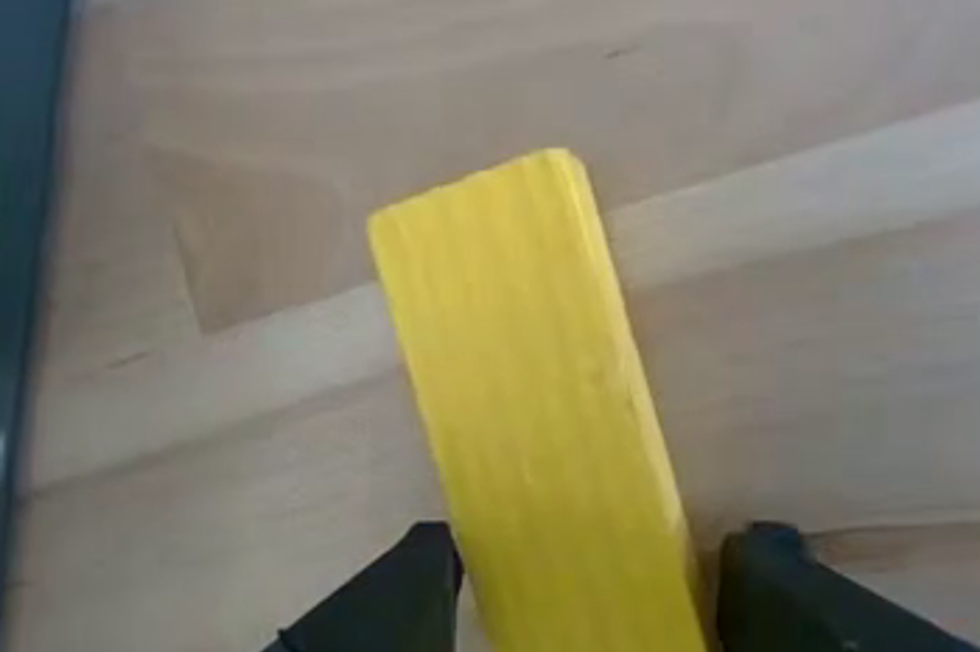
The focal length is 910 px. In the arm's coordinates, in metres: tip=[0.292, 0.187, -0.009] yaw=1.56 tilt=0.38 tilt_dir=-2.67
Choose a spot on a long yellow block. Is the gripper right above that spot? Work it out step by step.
Long yellow block: pixel (553, 474)
Going straight down, the gripper lands at: (576, 571)
Offset right in the picture ≈ -0.002 m
Offset up in the picture ≈ 0.013 m
Picture right, in the arm's axes = (cos(yaw), sin(yaw)) = (cos(1.56), sin(1.56)) = (0.011, 1.000)
Picture up, in the arm's axes = (-sin(yaw), cos(yaw)) = (-1.000, 0.011)
Move = offset right × picture right + offset up × picture up = -0.002 × (0.011, 1.000) + 0.013 × (-1.000, 0.011) = (-0.013, -0.002) m
Target = tip + move = (0.292, 0.187) + (-0.013, -0.002) = (0.279, 0.185) m
Distance to move = √((-0.013)² + (-0.002)²) = 0.013 m
Lined up (within 0.02 m)? 0.013 < 0.02, so yes
